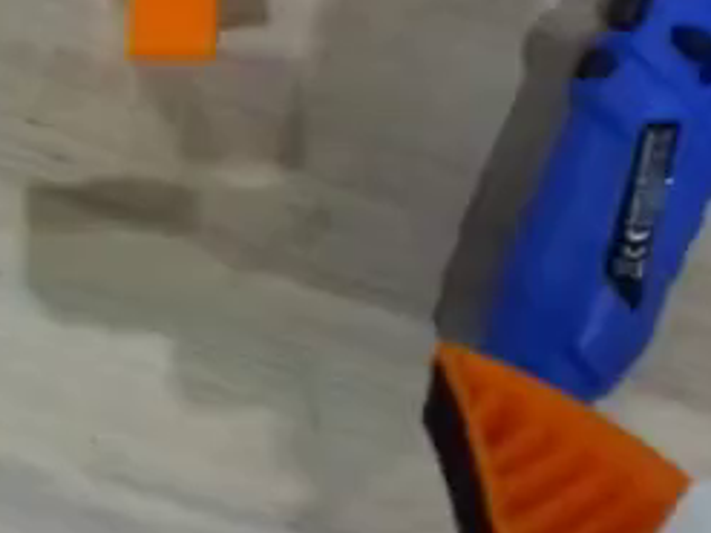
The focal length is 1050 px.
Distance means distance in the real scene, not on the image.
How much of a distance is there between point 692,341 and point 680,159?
86 mm

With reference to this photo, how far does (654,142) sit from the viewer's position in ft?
0.99

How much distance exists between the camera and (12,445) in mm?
349

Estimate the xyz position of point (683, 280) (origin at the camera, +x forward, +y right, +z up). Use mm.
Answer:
(363, 103, -5)

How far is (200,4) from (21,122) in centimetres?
10.6

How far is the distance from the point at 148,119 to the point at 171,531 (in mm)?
146

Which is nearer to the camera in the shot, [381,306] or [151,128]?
[151,128]

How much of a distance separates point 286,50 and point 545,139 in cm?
8.5

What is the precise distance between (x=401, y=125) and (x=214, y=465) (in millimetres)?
131

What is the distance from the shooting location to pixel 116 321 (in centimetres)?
34.2

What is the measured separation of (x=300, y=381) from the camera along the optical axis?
0.36 meters

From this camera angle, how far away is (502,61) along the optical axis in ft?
1.10

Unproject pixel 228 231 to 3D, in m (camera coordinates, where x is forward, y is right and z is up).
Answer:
(0.338, -0.041, 0.011)

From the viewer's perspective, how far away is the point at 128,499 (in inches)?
14.21

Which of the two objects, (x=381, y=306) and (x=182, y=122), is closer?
(x=182, y=122)

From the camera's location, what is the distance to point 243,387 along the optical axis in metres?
0.35

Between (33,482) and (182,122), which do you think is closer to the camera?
(182,122)

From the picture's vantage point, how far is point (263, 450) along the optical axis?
362mm

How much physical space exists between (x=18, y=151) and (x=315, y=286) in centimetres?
10.5

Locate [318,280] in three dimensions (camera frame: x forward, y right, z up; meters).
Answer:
(0.347, -0.013, -0.005)

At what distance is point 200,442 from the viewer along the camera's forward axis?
358 mm
